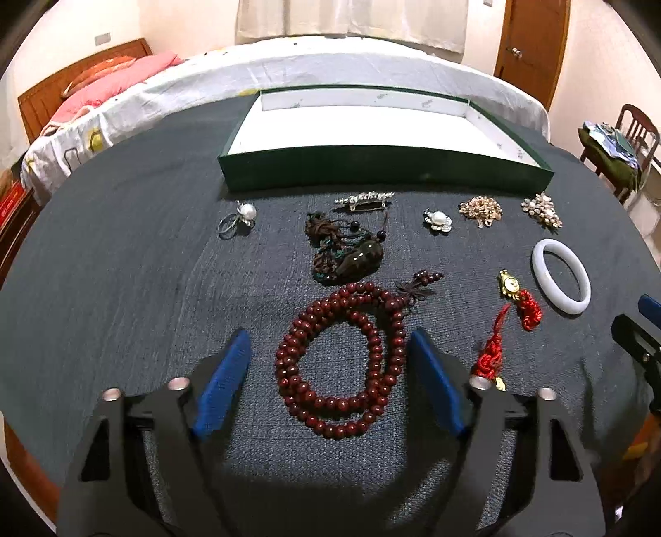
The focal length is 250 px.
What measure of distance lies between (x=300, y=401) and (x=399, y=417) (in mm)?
45

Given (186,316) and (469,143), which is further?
(469,143)

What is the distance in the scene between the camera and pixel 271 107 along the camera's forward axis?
1.001 feet

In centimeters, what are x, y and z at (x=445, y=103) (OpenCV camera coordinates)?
(18.1, -25.7, 31.2)

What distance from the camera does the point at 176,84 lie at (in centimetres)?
42.9

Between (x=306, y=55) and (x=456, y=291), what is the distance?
579mm

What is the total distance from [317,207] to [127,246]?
0.520 ft

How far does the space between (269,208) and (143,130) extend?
25.30 inches

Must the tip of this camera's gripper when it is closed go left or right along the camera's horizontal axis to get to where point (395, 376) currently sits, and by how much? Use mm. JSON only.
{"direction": "right", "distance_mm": 30}

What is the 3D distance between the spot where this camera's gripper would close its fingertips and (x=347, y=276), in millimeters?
32

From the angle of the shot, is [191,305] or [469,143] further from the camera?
[469,143]

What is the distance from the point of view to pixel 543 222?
18.0 centimetres

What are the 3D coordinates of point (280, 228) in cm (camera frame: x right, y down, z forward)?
(-3.3, -2.5, 16.6)

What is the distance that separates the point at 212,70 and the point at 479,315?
2.262ft

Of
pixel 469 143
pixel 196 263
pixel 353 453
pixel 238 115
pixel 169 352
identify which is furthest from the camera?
pixel 238 115

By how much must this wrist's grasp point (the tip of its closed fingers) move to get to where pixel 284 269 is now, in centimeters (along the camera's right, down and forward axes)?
(-2.6, -3.3, 1.5)

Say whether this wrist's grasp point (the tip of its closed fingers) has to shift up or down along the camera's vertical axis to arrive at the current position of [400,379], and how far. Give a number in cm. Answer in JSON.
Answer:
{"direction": "down", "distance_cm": 1.8}

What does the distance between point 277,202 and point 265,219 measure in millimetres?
20

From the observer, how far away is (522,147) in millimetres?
222

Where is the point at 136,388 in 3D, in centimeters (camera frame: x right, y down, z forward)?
(-10.7, 6.7, 9.7)

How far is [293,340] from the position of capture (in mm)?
114

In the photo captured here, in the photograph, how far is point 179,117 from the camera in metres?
0.383

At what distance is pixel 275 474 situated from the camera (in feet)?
0.266

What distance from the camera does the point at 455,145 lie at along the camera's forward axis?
0.254 metres

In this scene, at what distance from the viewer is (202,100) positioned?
461mm

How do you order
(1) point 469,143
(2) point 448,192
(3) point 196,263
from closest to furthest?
(3) point 196,263, (2) point 448,192, (1) point 469,143

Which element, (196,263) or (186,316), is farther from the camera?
(196,263)
